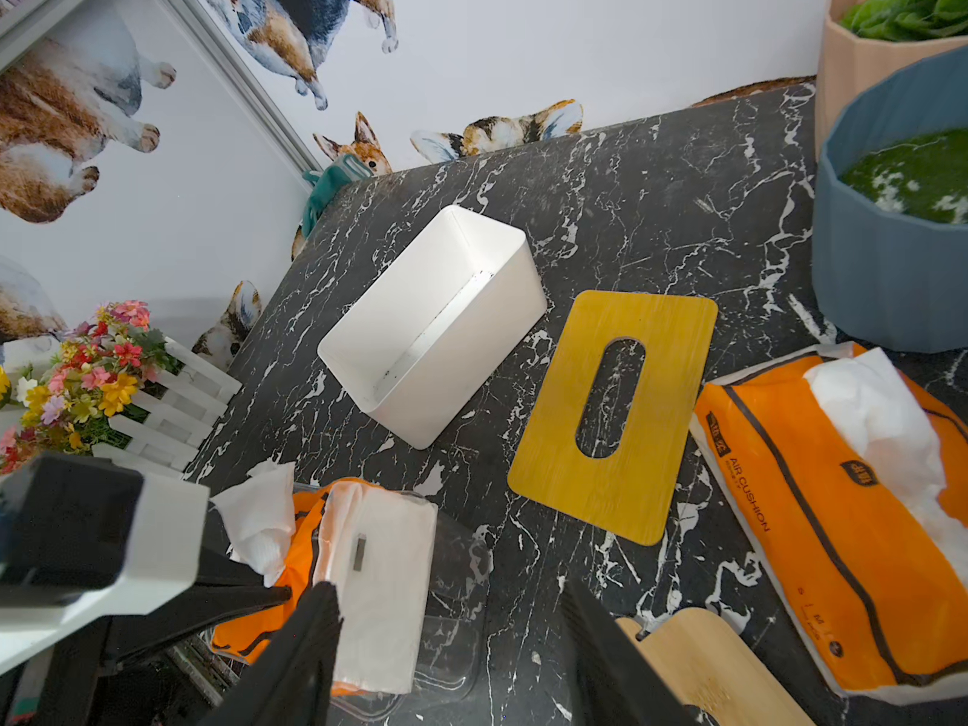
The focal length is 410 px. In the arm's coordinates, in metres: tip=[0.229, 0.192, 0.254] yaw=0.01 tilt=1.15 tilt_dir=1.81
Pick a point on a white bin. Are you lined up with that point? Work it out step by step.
White bin: at (457, 323)
Going straight down, the gripper lands at: (618, 659)
Gap right in the image: about -0.072 m
Gap up in the image: about 0.230 m
Image right, in the arm's axes = (cos(yaw), sin(yaw)) = (cos(0.01), sin(0.01)) = (1.000, 0.010)
Image up, in the arm's axes = (-sin(yaw), cos(yaw)) = (-0.010, 1.000)
Move = gap right * image right + gap up * image up = -0.072 * (1.000, 0.010) + 0.230 * (-0.010, 1.000) = (-0.074, 0.229) m
Goal = tip + move = (0.229, 0.192) + (-0.074, 0.229) = (0.155, 0.421) m
Length of the move = sqrt((-0.074)^2 + 0.229^2) = 0.241 m
Lined up (within 0.02 m)? 0.241 >= 0.02, so no
